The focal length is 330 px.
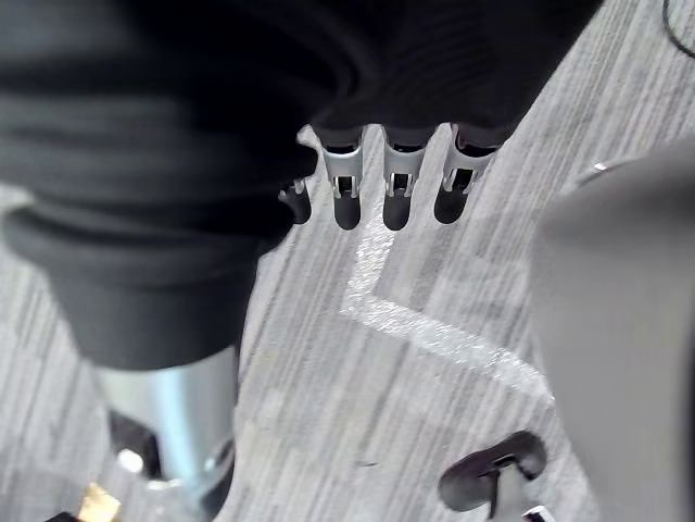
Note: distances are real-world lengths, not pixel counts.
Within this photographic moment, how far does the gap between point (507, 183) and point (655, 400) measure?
0.442 metres

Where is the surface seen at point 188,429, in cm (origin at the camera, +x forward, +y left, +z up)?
(6.5, 3.0, -3.1)

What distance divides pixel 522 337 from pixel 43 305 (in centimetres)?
105.5

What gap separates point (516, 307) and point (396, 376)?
218mm

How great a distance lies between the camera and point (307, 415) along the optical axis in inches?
22.99

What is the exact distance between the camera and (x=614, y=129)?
19.15 inches

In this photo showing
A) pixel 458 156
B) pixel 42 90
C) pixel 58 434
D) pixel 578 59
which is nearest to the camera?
pixel 42 90

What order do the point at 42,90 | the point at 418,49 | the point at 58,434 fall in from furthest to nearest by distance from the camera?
the point at 58,434 > the point at 418,49 > the point at 42,90

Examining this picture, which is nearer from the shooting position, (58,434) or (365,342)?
(365,342)

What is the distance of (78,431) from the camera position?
0.740 metres

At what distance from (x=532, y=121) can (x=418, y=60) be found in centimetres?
57.2

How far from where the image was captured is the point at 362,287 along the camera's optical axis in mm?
571

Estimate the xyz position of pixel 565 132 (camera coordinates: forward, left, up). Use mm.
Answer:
(504, -346, 217)

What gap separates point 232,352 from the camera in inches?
2.70

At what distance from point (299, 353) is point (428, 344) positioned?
0.749 ft

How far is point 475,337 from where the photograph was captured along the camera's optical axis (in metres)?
0.519

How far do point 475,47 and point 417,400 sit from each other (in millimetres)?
545

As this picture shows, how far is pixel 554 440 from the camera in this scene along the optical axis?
1.624 feet

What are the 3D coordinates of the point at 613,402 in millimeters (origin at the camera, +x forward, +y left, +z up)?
(169, -141, -67)

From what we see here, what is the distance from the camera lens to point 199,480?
0.070 metres

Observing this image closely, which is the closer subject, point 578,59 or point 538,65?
point 538,65

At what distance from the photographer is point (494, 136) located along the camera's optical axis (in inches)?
4.45
